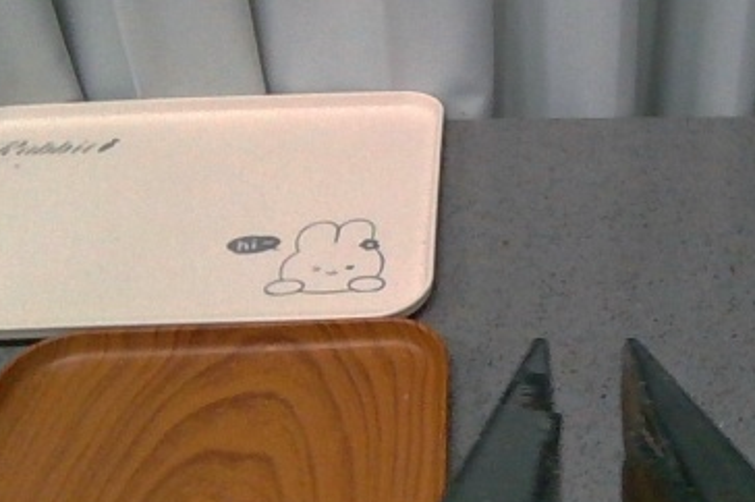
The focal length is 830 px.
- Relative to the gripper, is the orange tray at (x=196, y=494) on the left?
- Yes.
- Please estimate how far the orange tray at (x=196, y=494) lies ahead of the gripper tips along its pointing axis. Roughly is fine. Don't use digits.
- One hundred fifty-nine millimetres.
